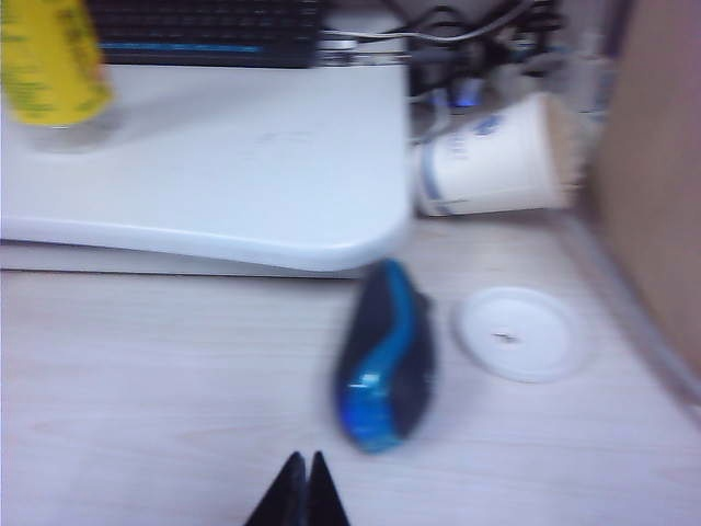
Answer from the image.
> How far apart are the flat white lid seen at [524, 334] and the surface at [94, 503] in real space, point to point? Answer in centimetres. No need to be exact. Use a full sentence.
The distance from the flat white lid seen at [524, 334] to the surface at [94, 503] is 23 cm.
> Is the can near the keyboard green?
No, it's yellow.
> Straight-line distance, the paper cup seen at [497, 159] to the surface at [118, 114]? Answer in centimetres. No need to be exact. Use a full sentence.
The surface at [118, 114] lies at a distance from the paper cup seen at [497, 159] of about 28 cm.
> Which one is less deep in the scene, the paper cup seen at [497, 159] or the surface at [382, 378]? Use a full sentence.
Between the surface at [382, 378] and the paper cup seen at [497, 159], the nearer to the camera turns out to be the surface at [382, 378].
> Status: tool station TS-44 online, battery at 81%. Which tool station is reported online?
TS-44
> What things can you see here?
Keyboard, yellow can, mouse, tipped cup, white lid, cables
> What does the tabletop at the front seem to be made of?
It looks like pale wood or a wood-effect laminate.
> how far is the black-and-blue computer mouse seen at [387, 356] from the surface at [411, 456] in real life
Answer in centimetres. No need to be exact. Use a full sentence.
From the surface at [411, 456] to the black-and-blue computer mouse seen at [387, 356] it is 6 cm.
